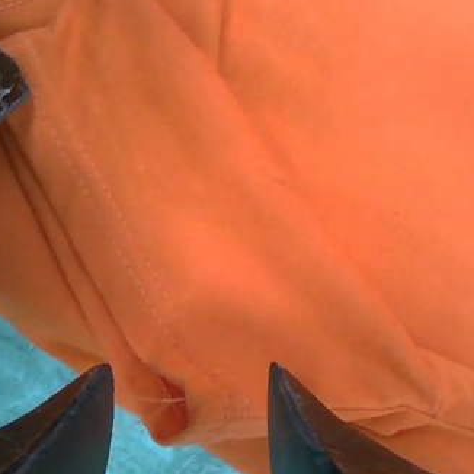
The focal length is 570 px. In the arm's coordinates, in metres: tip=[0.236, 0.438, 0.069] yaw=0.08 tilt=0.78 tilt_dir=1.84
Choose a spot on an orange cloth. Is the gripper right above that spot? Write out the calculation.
Orange cloth: pixel (375, 179)
Going straight down, the gripper lands at: (205, 364)
Error right in the picture ≈ 0.051 m
Error up in the picture ≈ 0.057 m
Picture right, in the arm's axes = (cos(yaw), sin(yaw)) = (cos(0.08), sin(0.08)) = (0.997, 0.080)
Picture up, in the arm's axes = (-sin(yaw), cos(yaw)) = (-0.080, 0.997)
Move = error right · picture right + error up · picture up = 0.051 · (0.997, 0.080) + 0.057 · (-0.080, 0.997) = (0.046, 0.061) m
New position = tip + move = (0.236, 0.438) + (0.046, 0.061) = (0.282, 0.499) m
Length of the move = √(0.046² + 0.061²) = 0.076 m
Lined up (within 0.02 m)? 0.076 ≥ 0.02, so no
